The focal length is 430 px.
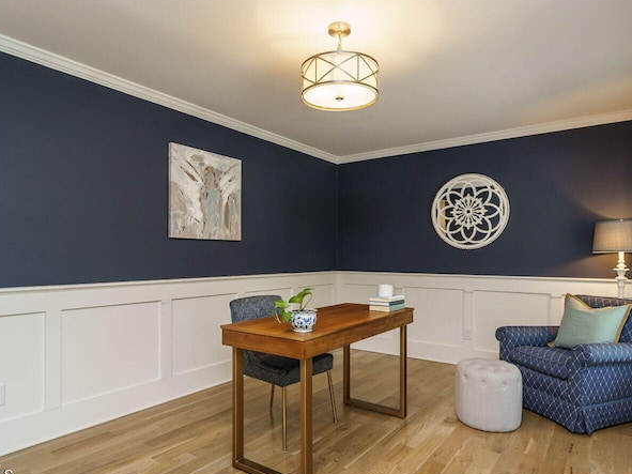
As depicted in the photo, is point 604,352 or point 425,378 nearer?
point 604,352

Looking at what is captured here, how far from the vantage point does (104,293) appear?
303 centimetres

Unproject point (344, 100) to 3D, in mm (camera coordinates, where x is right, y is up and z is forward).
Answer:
(160, 762, 2413)

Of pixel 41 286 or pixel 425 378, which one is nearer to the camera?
pixel 41 286

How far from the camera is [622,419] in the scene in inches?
116

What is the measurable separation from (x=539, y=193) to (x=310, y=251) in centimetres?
248

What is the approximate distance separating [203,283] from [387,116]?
86.9 inches

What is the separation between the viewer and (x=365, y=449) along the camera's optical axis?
8.50 ft

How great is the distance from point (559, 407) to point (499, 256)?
181cm

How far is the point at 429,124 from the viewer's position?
416cm

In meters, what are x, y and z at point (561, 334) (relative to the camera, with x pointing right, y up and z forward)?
(1.89, -0.75, 3.32)

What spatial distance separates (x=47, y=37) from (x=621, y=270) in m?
4.49

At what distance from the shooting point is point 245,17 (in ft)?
7.56

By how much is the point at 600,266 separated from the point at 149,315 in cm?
392

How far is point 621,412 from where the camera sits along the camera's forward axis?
9.66ft

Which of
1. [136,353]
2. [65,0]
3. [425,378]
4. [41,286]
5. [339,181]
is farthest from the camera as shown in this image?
[339,181]

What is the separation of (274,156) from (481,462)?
3318 millimetres

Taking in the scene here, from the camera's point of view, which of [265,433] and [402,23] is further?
[265,433]

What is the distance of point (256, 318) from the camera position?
296 centimetres

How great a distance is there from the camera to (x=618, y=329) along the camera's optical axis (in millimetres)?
3122

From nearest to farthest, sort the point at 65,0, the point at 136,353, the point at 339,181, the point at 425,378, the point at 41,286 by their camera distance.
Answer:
the point at 65,0 < the point at 41,286 < the point at 136,353 < the point at 425,378 < the point at 339,181

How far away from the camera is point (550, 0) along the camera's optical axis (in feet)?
7.00

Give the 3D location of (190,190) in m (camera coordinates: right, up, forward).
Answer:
(-1.04, 0.38, 3.60)
